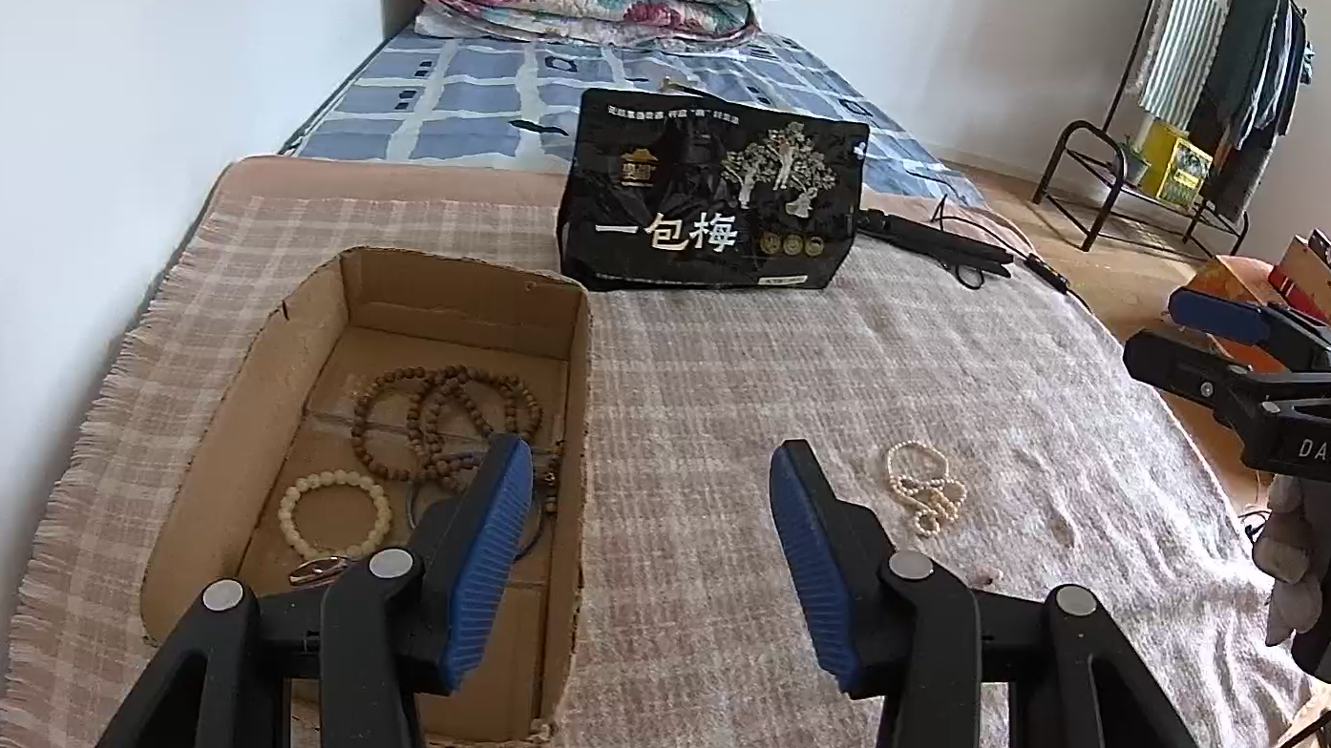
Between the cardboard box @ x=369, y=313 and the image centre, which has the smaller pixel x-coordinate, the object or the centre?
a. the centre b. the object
b
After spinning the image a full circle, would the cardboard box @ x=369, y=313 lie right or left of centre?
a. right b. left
b
